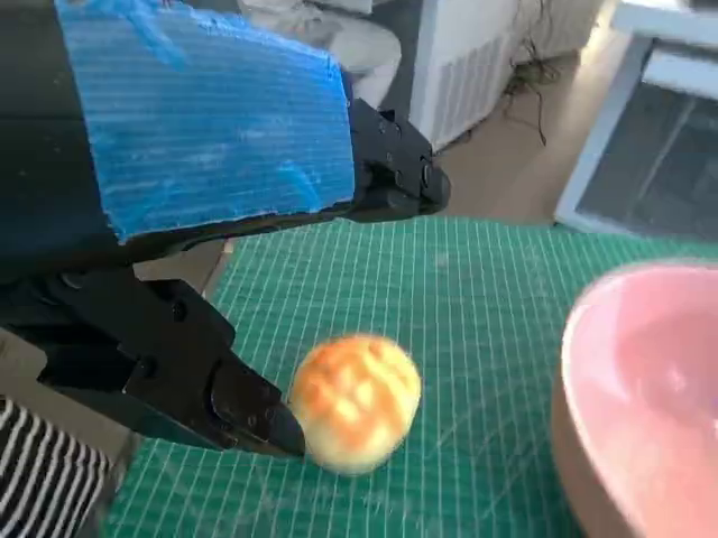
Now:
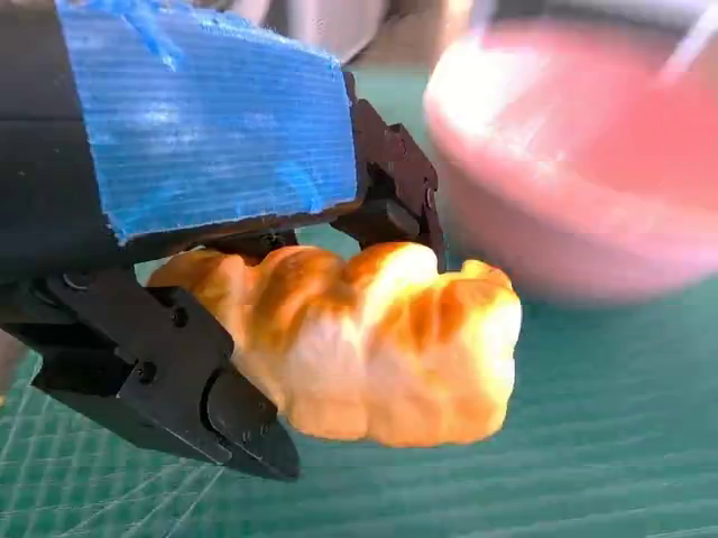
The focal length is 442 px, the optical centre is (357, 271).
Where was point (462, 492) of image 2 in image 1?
out of view
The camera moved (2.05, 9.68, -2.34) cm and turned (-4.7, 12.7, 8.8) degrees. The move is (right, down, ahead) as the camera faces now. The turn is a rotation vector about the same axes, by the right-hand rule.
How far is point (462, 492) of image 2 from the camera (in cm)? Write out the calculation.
Match in image 1: out of view, so can't triangulate
Depth by eye: about 17.6 cm
